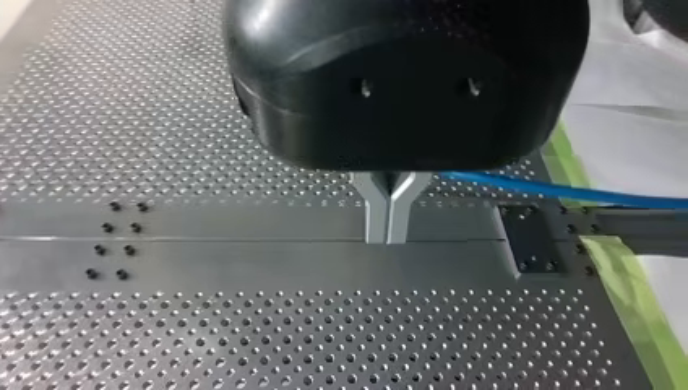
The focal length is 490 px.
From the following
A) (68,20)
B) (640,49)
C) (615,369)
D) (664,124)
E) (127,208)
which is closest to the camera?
(615,369)

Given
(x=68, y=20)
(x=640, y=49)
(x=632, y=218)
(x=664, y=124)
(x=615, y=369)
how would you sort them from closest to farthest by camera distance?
(x=615, y=369) → (x=632, y=218) → (x=664, y=124) → (x=68, y=20) → (x=640, y=49)

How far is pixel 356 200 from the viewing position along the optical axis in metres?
0.59

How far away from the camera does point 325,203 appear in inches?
23.18

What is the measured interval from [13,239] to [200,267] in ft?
0.66

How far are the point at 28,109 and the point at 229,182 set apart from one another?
0.30 m

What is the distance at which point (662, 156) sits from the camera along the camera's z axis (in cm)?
69.7

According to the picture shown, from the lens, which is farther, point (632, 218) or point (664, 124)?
point (664, 124)

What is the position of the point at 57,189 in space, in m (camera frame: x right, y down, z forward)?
(-0.337, -0.024, 0.571)

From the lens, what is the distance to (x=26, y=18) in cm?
79.9

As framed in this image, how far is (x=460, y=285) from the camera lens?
1.728ft

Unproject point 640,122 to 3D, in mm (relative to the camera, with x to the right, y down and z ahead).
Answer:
(439, -132, 748)

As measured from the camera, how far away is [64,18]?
80.5 cm

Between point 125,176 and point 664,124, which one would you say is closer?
point 125,176

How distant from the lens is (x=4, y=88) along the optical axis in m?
0.68

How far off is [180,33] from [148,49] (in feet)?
0.21

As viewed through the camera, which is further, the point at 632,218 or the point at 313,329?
the point at 632,218

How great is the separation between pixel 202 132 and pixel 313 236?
0.23m

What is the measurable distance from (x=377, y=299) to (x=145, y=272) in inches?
9.45

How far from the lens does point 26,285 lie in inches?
19.22

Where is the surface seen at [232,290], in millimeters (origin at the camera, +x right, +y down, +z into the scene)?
(-119, 81, 502)

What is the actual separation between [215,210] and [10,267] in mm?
208

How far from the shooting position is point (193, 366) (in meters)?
0.45
